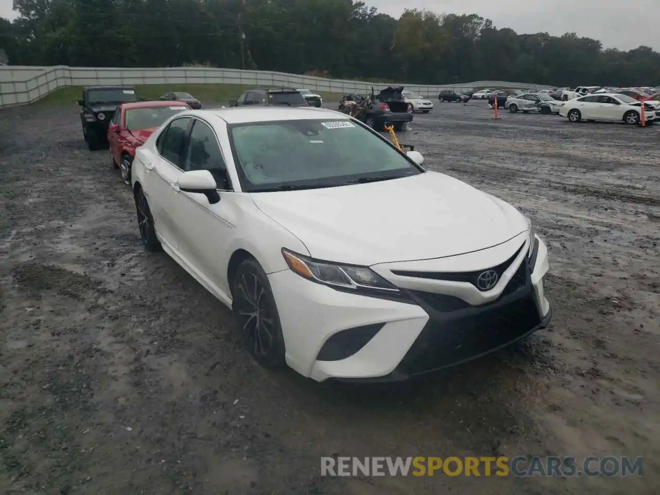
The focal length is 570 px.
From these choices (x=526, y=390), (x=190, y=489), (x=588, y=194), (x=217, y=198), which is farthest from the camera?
(x=588, y=194)

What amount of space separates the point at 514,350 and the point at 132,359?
8.83 feet

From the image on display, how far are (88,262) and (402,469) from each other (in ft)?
14.9

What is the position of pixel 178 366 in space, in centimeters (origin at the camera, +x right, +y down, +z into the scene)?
(-104, 82, 390)

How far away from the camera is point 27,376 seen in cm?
379

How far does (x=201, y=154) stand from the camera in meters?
4.71

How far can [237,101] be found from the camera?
867 inches

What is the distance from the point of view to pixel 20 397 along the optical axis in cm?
354

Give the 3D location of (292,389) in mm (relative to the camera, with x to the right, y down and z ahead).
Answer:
(-234, 890, 3541)

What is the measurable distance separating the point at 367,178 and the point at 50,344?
8.83 feet

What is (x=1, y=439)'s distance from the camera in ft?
10.3

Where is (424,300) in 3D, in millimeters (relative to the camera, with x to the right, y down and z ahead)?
(504, 281, 3008)

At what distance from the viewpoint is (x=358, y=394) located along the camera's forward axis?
3.46 meters

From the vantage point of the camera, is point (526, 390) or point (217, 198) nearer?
point (526, 390)

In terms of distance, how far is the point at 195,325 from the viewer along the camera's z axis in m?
4.54

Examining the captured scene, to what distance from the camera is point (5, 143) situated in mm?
17750

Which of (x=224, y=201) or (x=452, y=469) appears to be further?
(x=224, y=201)

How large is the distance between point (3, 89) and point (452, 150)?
29521 mm

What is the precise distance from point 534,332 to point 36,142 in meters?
18.2

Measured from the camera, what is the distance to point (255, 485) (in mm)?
2750

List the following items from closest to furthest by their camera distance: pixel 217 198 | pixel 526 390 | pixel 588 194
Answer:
1. pixel 526 390
2. pixel 217 198
3. pixel 588 194

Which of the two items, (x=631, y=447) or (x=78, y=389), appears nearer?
(x=631, y=447)

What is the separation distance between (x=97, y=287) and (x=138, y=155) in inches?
64.3
